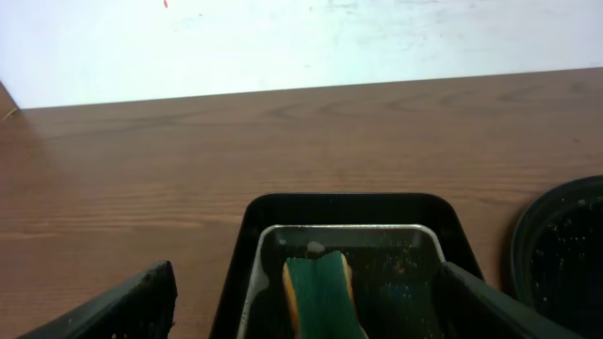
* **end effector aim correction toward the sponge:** 0.4 in to the right, then 4.2 in down
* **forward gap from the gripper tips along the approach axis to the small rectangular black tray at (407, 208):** 6.9 in
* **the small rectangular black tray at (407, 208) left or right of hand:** Right
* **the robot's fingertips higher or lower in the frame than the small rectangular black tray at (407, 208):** Lower
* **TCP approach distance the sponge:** 4.1 in
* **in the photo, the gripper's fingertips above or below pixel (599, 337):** Above
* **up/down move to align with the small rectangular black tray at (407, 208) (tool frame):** 3.5 in down
